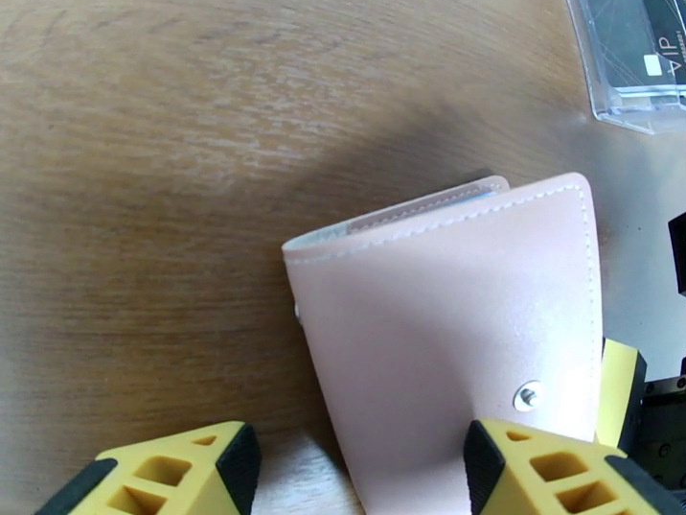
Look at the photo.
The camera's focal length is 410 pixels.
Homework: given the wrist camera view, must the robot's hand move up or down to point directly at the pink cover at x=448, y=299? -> up
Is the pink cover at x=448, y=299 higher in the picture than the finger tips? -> yes
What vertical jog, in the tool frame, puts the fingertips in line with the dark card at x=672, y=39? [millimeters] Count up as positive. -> 109
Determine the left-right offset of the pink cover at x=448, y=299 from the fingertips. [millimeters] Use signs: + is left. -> -15
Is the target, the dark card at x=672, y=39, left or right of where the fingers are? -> right
